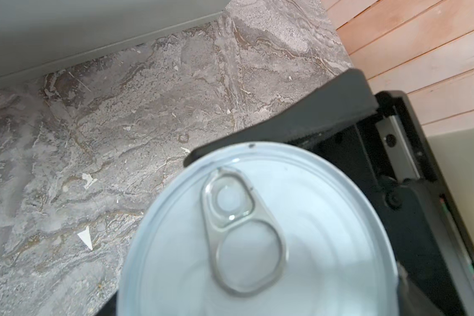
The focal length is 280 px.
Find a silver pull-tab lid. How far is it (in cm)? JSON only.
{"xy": [244, 233], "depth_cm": 8.1}
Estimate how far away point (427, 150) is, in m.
0.126
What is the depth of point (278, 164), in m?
0.085
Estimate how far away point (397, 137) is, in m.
0.130
